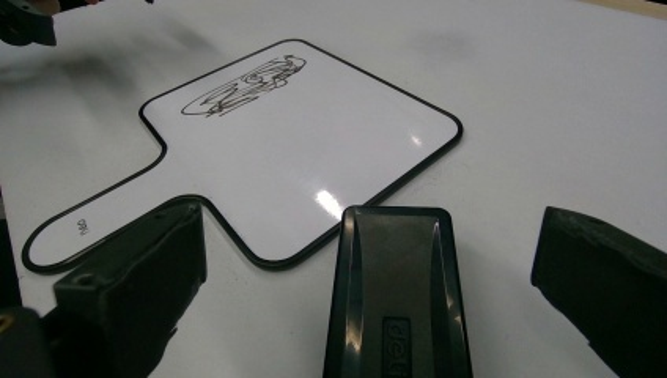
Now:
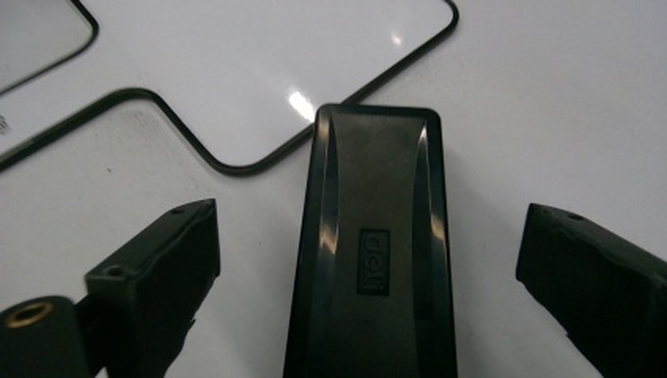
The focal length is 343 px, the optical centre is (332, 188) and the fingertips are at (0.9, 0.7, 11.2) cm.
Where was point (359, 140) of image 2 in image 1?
[380, 237]
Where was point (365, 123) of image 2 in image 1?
[385, 222]
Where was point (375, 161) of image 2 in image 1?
[395, 255]
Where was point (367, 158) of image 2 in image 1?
[387, 252]
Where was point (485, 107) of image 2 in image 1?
[494, 205]
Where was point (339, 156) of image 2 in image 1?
[362, 251]
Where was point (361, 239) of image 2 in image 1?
[384, 327]
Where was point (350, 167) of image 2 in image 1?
[372, 261]
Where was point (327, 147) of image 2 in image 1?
[352, 243]
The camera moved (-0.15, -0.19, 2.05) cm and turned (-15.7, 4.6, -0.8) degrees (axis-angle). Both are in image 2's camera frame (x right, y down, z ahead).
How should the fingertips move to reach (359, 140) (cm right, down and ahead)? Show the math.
In image 1: (380, 237)
Lens distortion: small
With the camera's turn undone = (380, 237) rotated by (15.7, -4.6, 0.8) degrees = (352, 143)
Parallax in x = 352 - 359 = -7 px, too small to triangulate
Estimated depth ≈ 12.5 cm
Right of the camera = (x - centre x) × depth / focal length = (359 - 332) × 12.5 / 343 = 1.0 cm
Down from the camera = (y - centre y) × depth / focal length = (140 - 188) × 12.5 / 343 = -1.7 cm
Offset = (right, down, depth) - fingertips = (1.0, -1.7, 12.5) - (0.9, 0.7, 11.2) = (0.1, -2.4, 1.3) cm
If I closed now, would that point be between the fingertips? no
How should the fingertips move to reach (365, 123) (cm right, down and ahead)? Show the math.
In image 1: (385, 222)
Lens distortion: small
With the camera's turn undone = (385, 222) rotated by (15.7, -4.6, 0.8) degrees = (358, 128)
Parallax in x = 358 - 365 = -7 px, too small to triangulate
Estimated depth ≈ 12.8 cm
Right of the camera = (x - centre x) × depth / focal length = (365 - 332) × 12.8 / 343 = 1.2 cm
Down from the camera = (y - centre y) × depth / focal length = (123 - 188) × 12.8 / 343 = -2.4 cm
Offset = (right, down, depth) - fingertips = (1.2, -2.4, 12.8) - (0.9, 0.7, 11.2) = (0.3, -3.1, 1.6) cm
If I closed now, would that point be between the fingertips? no
